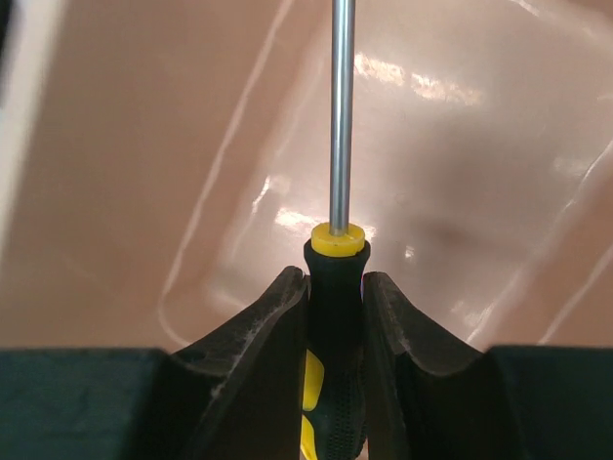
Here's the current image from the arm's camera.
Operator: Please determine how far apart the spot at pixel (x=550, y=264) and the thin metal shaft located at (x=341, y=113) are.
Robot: Around 162 millimeters
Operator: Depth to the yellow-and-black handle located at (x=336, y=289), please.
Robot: Around 121 millimeters
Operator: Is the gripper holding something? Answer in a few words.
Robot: Yes, a screwdriver-like tool.
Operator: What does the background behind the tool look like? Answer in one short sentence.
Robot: It is a shiny, brownish-pink surface that looks like the inside of a smooth tray or bin.
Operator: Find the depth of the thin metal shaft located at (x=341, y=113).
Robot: Around 117 millimeters
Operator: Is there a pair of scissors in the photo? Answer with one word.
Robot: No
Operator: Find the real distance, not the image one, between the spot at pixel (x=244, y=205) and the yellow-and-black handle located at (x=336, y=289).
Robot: Around 146 millimeters
